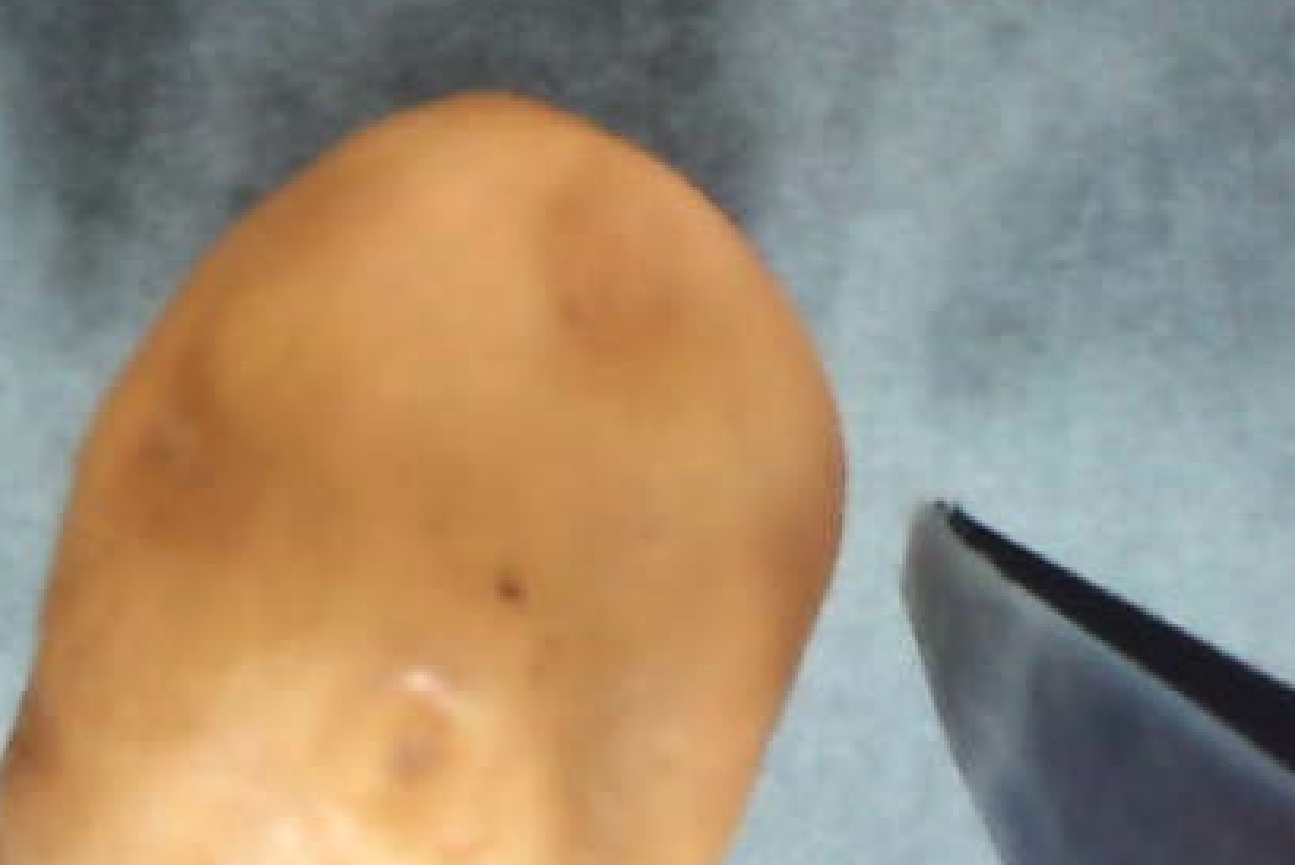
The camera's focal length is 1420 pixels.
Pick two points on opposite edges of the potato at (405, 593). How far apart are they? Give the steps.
Real size ≈ 6.4 cm
Edge pixels: (66, 505), (789, 693)
Size in pixels = √((789 - 66)² + (693 - 505)²) = 747 px
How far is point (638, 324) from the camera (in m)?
0.113
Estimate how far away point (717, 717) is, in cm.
10.9
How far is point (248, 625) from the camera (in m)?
0.107
